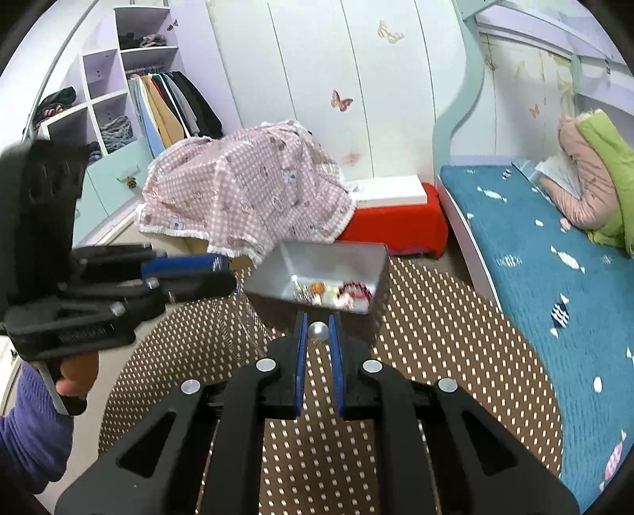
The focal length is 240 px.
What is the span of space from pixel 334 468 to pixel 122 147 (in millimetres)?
1270

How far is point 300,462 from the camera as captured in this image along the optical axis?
161 millimetres

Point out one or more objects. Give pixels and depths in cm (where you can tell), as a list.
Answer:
- small pearl (319, 330): 12.9 cm
- grey metal tin (369, 258): 28.0 cm
- red box (391, 226): 120.5 cm
- teal cover (534, 246)
- brown dotted table (436, 336): 23.1 cm
- pink checked cloth (246, 189): 82.7 cm

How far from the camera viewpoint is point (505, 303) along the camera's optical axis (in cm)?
52.1

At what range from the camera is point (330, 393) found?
8.43 inches

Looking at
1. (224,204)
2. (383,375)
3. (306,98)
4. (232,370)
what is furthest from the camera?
(306,98)

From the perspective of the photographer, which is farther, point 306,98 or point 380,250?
point 306,98

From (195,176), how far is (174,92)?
0.698 m

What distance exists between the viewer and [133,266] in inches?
5.36

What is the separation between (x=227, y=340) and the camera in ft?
0.967

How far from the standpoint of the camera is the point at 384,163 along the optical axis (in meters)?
1.343

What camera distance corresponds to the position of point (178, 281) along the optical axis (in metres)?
0.121

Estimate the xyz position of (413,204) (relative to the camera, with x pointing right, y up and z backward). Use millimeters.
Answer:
(487, 270, -1145)

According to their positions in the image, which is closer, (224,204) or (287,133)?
(224,204)

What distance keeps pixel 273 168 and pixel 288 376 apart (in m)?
1.010

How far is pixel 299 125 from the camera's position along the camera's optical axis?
114.1 cm

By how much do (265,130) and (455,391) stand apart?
1167mm

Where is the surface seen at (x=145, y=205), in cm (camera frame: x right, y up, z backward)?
(-72.6, 22.7, -83.8)
